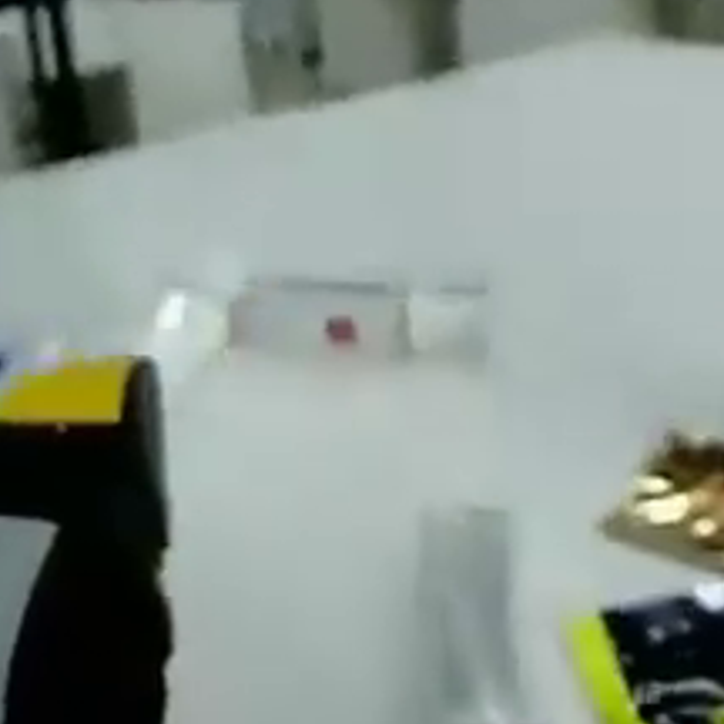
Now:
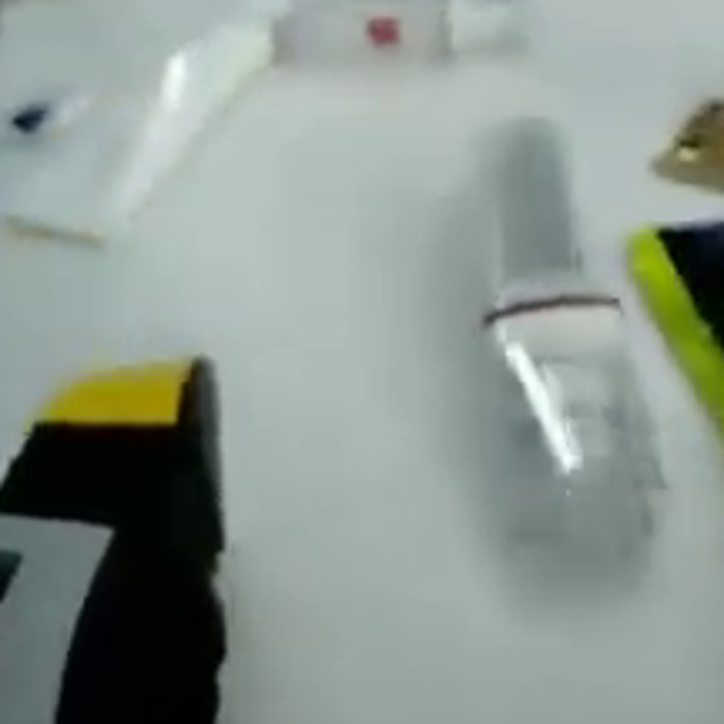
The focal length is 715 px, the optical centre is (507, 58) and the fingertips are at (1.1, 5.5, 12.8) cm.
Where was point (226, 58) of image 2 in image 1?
[181, 336]
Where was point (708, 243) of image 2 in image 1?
[653, 625]
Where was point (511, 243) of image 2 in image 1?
[448, 667]
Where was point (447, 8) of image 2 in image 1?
[408, 302]
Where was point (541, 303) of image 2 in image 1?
out of view
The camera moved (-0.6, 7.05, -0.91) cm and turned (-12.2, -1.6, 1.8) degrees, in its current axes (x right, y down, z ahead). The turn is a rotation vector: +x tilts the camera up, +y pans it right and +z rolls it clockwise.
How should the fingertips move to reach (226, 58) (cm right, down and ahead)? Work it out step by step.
In image 1: (181, 336)
Lens distortion: too large to triangulate
Depth by eye ≈ 30.6 cm
Right of the camera ≈ -12.7 cm
Down from the camera ≈ 0.0 cm
Offset = (right, down, depth) - fingertips = (-12.7, 0.0, 30.6) - (1.1, 5.5, 12.8) = (-13.8, -5.5, 17.8) cm
Between the fingers? no
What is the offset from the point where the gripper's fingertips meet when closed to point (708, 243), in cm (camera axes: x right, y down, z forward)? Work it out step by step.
In image 1: (653, 625)
Lens distortion: too large to triangulate
Depth by eye ≈ 18.6 cm
Right of the camera ≈ 5.5 cm
Down from the camera ≈ 5.1 cm
Offset = (right, down, depth) - fingertips = (5.5, 5.1, 18.6) - (1.1, 5.5, 12.8) = (4.4, -0.4, 5.8) cm
Between the fingers? no
